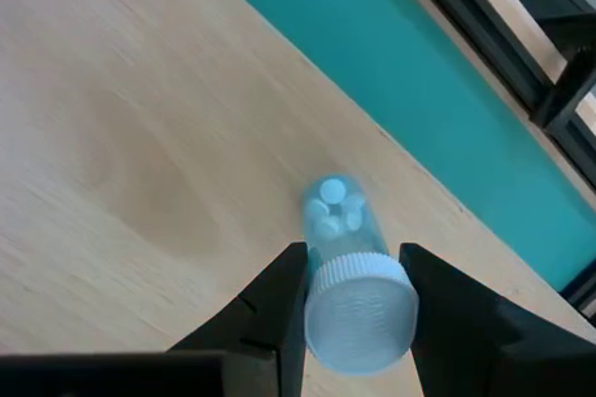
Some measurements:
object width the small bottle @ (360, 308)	2.0 centimeters.
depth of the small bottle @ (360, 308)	8.3 centimeters.
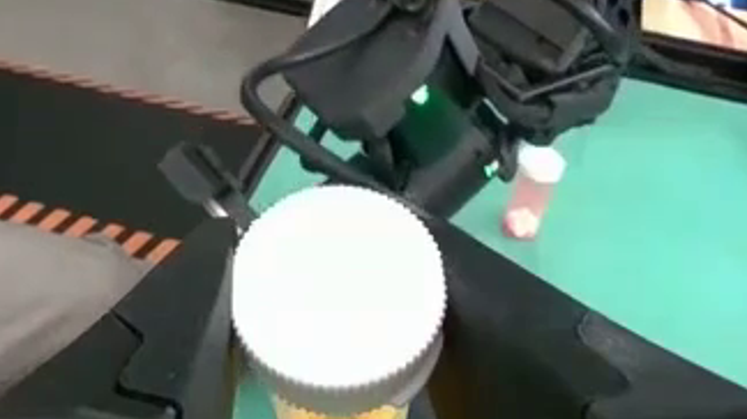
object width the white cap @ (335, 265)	2.3 centimeters.
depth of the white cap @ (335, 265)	8.5 centimeters.
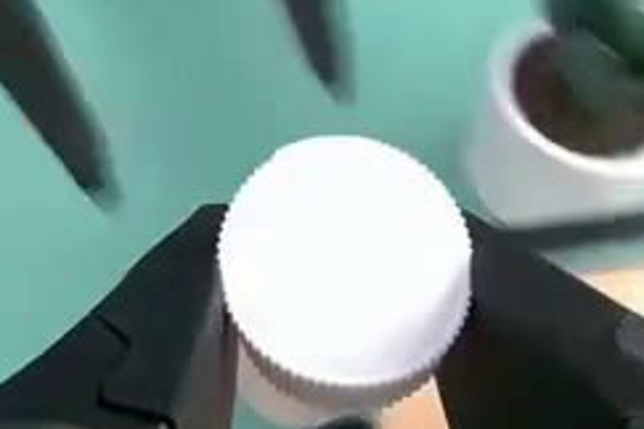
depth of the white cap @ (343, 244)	7.9 centimeters.
